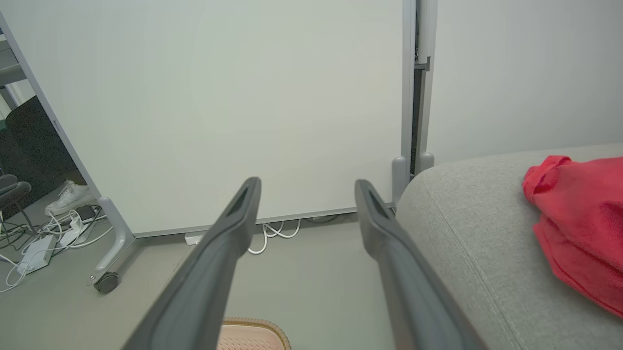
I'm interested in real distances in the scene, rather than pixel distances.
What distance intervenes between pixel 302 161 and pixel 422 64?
398 millimetres

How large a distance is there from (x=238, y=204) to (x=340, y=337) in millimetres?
556

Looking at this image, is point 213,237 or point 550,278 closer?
point 213,237

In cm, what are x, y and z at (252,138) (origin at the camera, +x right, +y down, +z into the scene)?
(-15.7, -10.0, 66.6)

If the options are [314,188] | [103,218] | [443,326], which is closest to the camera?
[443,326]

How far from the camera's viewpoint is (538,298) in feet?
0.625

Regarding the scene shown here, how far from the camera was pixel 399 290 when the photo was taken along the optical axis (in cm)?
6.3

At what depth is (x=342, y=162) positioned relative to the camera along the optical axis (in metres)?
0.698

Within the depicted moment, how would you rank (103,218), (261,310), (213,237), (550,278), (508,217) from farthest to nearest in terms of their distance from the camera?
(103,218)
(261,310)
(508,217)
(550,278)
(213,237)

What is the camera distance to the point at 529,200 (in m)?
0.263

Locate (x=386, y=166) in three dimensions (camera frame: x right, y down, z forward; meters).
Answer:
(0.231, -0.024, 0.705)

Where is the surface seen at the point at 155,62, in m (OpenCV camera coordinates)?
(-0.378, -0.276, 0.575)

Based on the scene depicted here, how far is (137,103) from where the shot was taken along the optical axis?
622 mm

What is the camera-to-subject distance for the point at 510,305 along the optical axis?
0.654 feet

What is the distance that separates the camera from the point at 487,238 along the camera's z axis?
25.9 centimetres

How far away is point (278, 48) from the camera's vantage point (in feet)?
1.833

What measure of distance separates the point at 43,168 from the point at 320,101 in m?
1.657

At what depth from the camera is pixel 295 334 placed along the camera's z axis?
53.5 cm

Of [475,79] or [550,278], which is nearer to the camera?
[550,278]

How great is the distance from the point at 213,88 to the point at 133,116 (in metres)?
0.247

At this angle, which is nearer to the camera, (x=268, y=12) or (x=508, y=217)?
(x=508, y=217)

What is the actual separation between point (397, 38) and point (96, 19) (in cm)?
70.7

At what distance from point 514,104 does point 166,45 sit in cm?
89.1
